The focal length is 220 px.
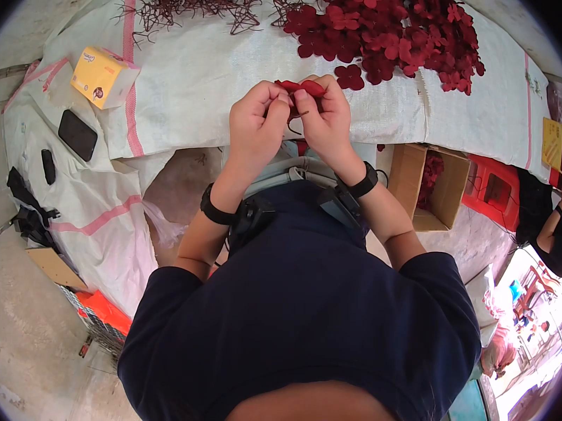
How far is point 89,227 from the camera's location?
0.466m

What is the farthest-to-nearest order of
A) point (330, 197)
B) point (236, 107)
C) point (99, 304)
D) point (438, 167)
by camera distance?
point (438, 167)
point (99, 304)
point (330, 197)
point (236, 107)

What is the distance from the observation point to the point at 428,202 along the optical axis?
0.975 meters

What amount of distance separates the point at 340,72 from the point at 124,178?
656mm

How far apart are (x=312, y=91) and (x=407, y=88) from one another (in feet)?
0.865

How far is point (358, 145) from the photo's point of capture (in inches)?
14.73

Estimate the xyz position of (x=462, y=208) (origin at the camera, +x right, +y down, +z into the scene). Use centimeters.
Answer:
(126.5, -2.5, 109.7)

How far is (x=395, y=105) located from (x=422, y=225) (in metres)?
0.737

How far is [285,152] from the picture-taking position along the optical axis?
1.398 ft

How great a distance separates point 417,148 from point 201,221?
32.60 inches

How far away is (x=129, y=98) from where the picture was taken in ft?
1.011

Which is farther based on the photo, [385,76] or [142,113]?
[142,113]

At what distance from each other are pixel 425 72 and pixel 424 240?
44.71 inches

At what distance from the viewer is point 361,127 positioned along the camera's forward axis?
1.107 feet

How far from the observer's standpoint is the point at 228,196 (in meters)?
0.242

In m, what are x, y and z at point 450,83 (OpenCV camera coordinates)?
(0.354, -0.264, 0.277)

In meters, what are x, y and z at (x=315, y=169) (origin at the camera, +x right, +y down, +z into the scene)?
(0.065, -0.078, 0.397)

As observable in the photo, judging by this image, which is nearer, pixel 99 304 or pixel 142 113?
pixel 142 113

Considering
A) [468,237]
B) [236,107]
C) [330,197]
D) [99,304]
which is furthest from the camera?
[468,237]

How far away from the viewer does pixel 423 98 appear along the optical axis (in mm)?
311

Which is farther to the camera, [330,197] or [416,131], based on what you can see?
[416,131]

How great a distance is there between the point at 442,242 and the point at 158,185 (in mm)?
1870

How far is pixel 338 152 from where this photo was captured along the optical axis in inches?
9.17
